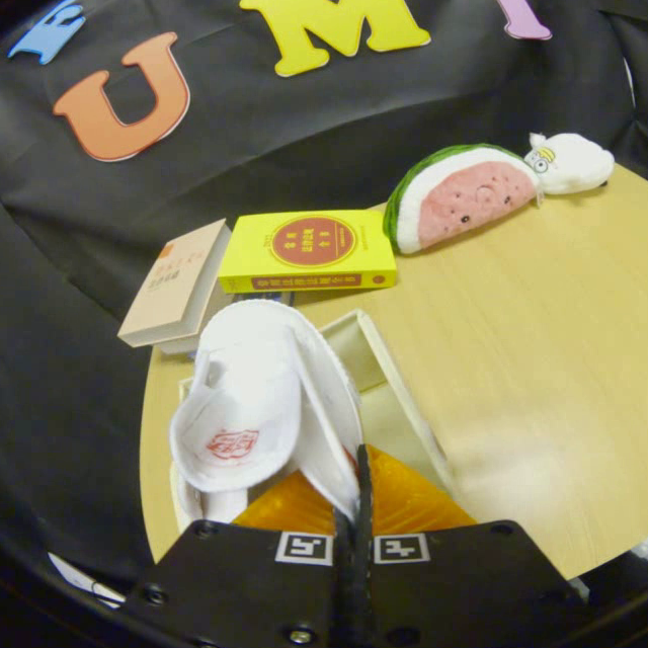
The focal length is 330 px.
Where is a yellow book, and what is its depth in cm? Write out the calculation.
Pixel: (317, 249)
Endpoints: (225, 254), (391, 248)
Size in the image = √((391 − 225)² + (254 − 248)²) = 166 px
Real size ≈ 26.6 cm
Depth = focal length × real size / size in the image = 330 × 26.6 / 166 = 52.9 cm
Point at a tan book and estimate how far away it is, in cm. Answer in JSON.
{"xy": [177, 302], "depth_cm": 44.7}
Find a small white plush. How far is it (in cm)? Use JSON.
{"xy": [569, 160], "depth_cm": 46.6}
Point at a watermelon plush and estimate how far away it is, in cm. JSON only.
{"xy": [470, 183], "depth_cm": 46.1}
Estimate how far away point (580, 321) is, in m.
0.369
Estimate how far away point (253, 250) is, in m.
0.489
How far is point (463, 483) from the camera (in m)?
0.292
